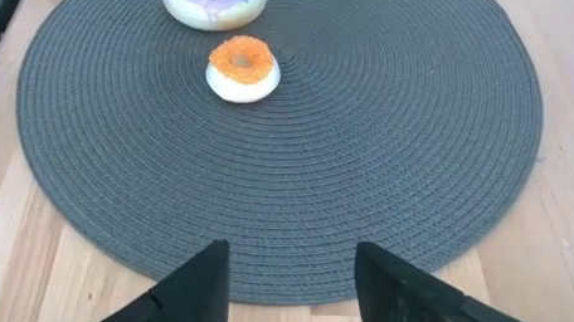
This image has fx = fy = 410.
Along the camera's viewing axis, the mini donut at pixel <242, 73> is 26 cm out.
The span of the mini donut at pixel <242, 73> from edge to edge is 4 cm.
